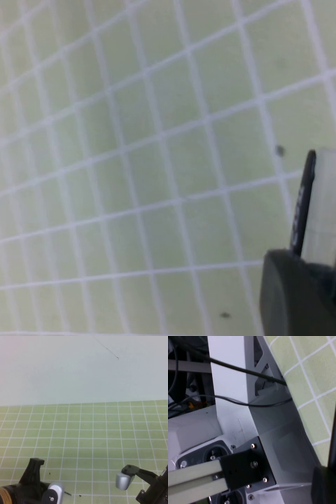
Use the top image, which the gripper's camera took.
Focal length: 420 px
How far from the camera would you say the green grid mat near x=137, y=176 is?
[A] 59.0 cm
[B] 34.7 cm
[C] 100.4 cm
[B]
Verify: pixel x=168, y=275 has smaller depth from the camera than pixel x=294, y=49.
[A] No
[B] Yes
[A]
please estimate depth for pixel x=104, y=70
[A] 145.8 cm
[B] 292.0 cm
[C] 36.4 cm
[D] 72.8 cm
[C]
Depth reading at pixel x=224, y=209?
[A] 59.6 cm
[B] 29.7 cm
[B]
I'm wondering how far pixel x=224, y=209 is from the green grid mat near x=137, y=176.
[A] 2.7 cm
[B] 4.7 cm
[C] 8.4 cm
[C]
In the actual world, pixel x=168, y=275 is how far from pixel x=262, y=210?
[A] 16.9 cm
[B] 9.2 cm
[B]
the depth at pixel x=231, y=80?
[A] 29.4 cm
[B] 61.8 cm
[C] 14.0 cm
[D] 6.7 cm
[A]
